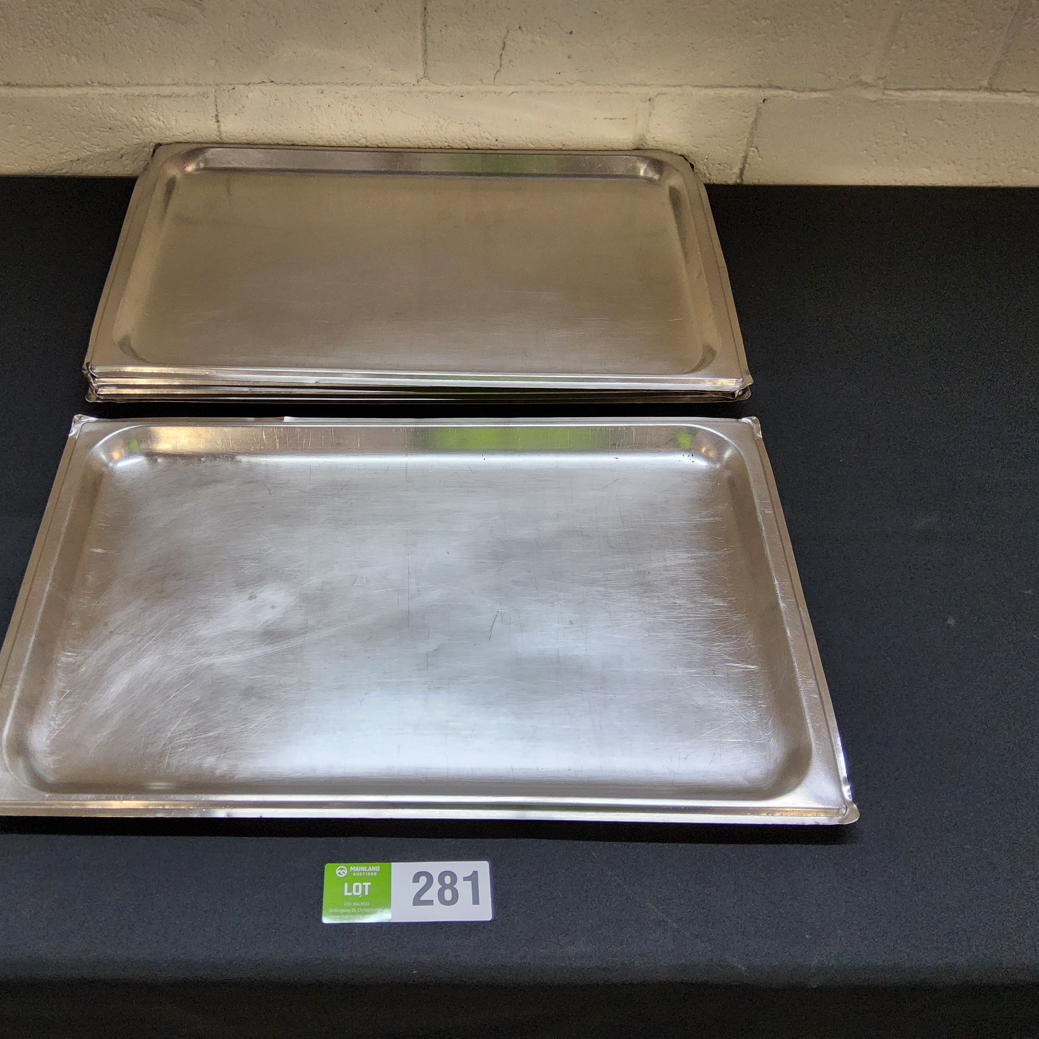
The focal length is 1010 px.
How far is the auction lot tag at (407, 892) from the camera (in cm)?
57.5
